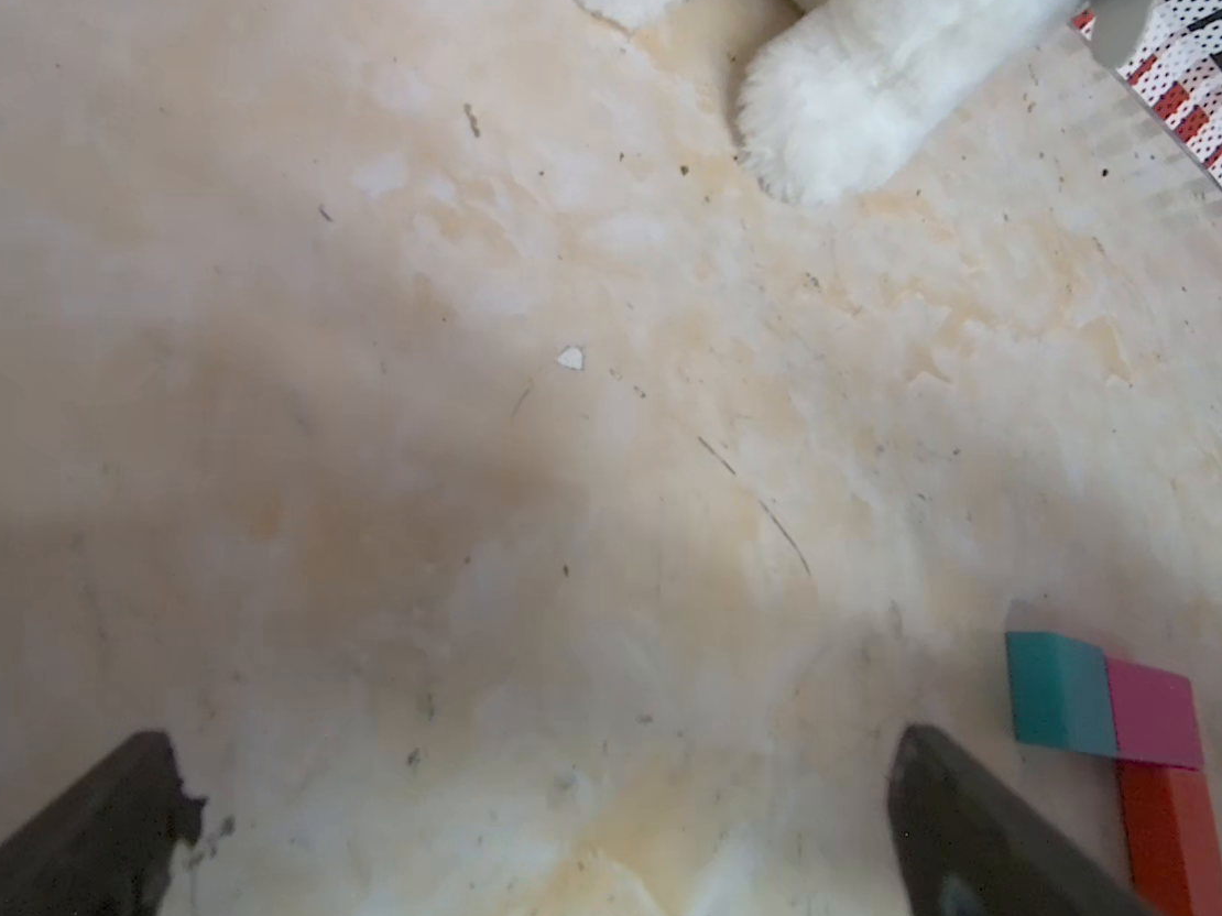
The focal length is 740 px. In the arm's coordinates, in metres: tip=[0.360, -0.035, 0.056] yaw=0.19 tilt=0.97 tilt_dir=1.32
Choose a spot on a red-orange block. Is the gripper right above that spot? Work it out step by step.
Red-orange block: at (1177, 849)
Going straight down, the gripper lands at: (392, 736)
Offset right in the picture ≈ 0.258 m
Offset up in the picture ≈ -0.040 m
Picture right, in the arm's axes = (cos(yaw), sin(yaw)) = (cos(0.19), sin(0.19)) = (0.982, 0.189)
Picture up, in the arm's axes = (-sin(yaw), cos(yaw)) = (-0.189, 0.982)
Move = offset right × picture right + offset up × picture up = 0.258 × (0.982, 0.189) + (-0.040) × (-0.189, 0.982) = (0.261, 0.009) m
Target = tip + move = (0.360, -0.035) + (0.261, 0.009) = (0.621, -0.026) m
Length of the move = √(0.261² + 0.009²) = 0.261 m
Lined up (within 0.02 m)? 0.261 ≥ 0.02, so no
